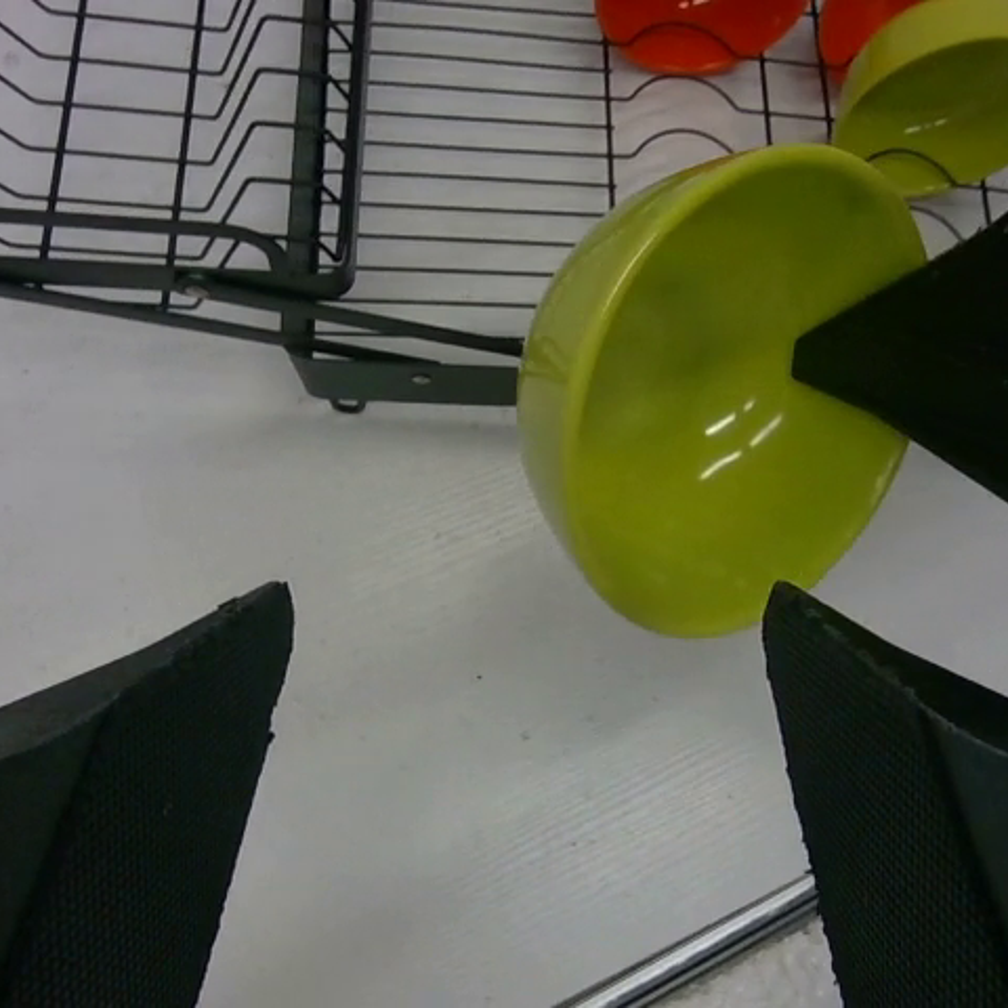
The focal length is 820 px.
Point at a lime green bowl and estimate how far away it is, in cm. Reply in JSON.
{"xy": [698, 477], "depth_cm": 23.6}
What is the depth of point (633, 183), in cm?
46.5
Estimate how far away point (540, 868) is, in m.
0.38
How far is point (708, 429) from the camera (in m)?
0.24
